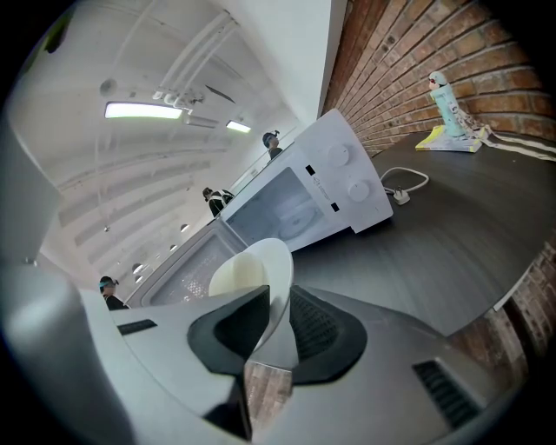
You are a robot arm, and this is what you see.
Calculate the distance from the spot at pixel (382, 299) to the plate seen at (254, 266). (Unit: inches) 7.5
